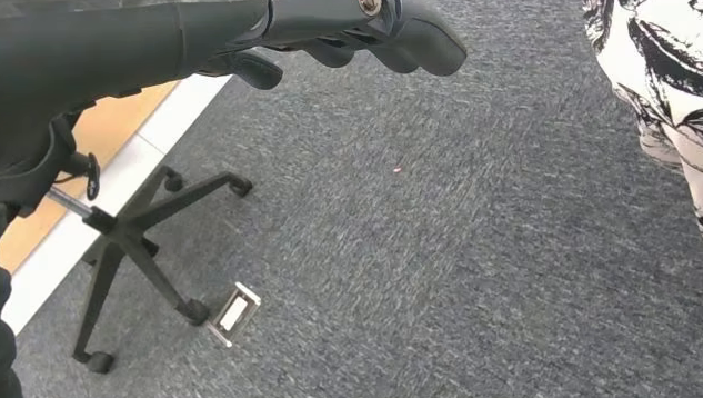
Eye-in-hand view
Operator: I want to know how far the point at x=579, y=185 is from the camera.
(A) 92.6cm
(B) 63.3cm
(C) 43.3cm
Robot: (B)
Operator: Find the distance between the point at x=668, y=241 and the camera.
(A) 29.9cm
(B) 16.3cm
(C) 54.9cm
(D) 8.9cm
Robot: (C)
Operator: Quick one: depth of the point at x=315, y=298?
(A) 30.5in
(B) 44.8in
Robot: (A)
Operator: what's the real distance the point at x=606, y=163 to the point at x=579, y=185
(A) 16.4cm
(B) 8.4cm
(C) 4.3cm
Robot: (C)
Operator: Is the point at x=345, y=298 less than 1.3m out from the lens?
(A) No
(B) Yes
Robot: (B)
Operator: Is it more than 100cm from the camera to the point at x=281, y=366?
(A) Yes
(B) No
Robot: (B)
